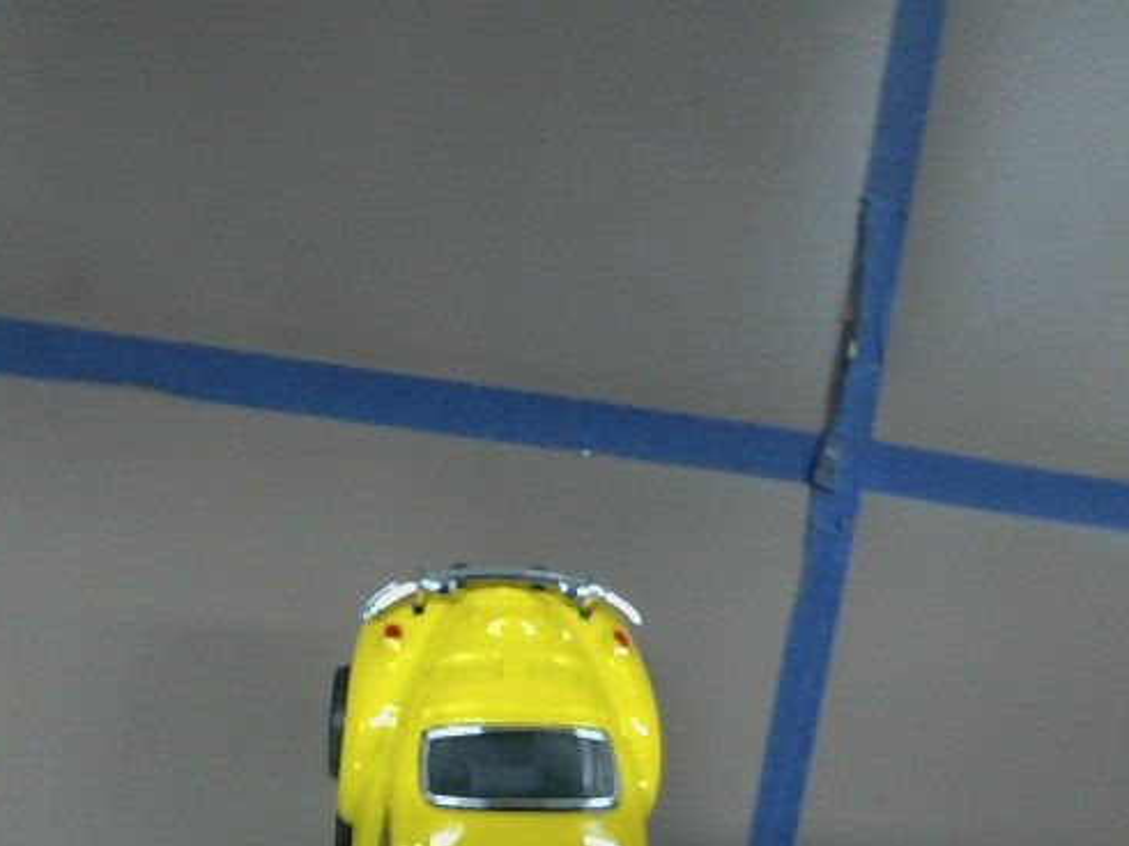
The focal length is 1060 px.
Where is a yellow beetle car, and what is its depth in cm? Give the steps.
Pixel: (495, 734)
Edges: (348, 835), (644, 835)
Size in pixels = 644 - 348 = 296 px
Real size: about 4.0 cm
Distance = focal length * real size / size in pixels = 1060 * 4.0 / 296 = 14.3 cm
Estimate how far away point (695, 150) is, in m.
0.196
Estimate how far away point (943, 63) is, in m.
0.198
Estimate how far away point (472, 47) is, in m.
0.189
